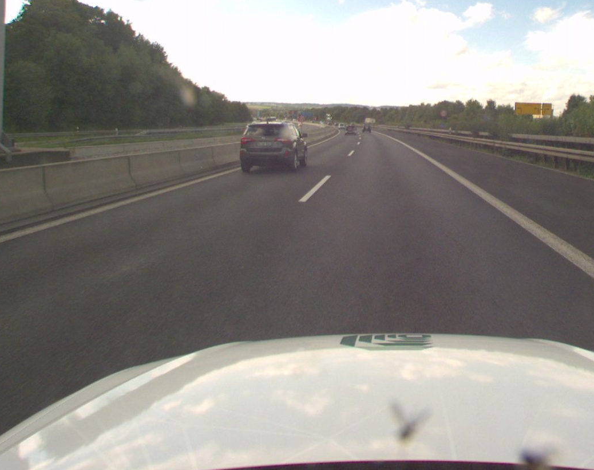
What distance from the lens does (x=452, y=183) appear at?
566 inches

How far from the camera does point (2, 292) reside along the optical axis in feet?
19.3

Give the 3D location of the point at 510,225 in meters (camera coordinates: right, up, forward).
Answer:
(3.27, 0.12, 8.19)

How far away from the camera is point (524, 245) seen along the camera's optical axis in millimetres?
6847

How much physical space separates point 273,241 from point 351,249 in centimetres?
124

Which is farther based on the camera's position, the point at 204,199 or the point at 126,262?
the point at 204,199

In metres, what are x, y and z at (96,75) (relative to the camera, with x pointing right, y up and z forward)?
(-26.49, 21.40, 76.75)

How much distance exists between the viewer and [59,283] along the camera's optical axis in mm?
6039

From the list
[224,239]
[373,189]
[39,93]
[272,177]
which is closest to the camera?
[224,239]

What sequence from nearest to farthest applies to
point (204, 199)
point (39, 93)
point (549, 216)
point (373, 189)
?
point (549, 216) < point (204, 199) < point (373, 189) < point (39, 93)

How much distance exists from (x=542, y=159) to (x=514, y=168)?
648 cm

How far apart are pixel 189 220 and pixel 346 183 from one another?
6215mm

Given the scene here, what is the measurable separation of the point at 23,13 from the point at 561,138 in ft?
277

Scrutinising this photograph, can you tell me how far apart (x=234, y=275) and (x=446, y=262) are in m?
2.30

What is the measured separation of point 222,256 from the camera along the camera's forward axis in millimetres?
7014

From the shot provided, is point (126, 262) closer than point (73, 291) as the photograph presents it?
No

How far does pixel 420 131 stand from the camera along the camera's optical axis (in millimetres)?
72575

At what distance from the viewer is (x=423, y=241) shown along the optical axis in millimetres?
7295

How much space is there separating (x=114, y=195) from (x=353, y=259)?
865 cm

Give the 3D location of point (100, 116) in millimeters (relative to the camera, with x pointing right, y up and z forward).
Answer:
(-27210, 16813, 81802)

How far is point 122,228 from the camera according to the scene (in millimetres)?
8993

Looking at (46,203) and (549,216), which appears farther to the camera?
(46,203)

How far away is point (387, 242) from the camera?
7.39 m
